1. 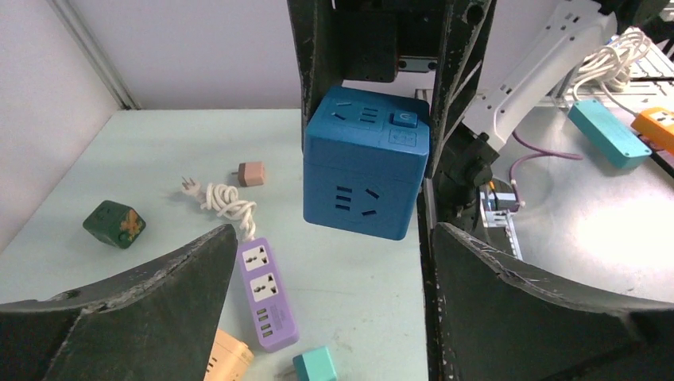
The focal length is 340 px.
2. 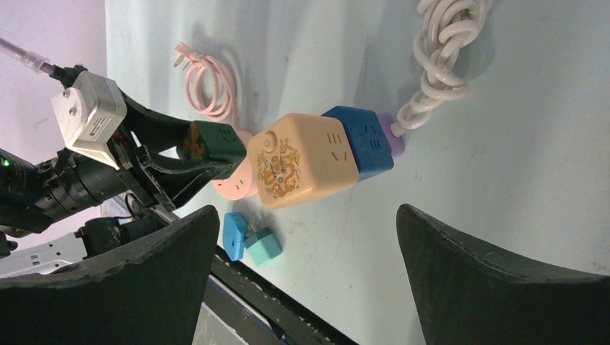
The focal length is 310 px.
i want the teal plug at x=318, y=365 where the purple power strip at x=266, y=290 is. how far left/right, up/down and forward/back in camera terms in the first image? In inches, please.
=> 3.0 left, 2.9 up, 2.4 forward
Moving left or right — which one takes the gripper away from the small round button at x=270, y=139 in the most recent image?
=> right
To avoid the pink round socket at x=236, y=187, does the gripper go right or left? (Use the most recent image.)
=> right
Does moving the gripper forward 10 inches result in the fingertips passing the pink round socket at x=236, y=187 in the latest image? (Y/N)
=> Y
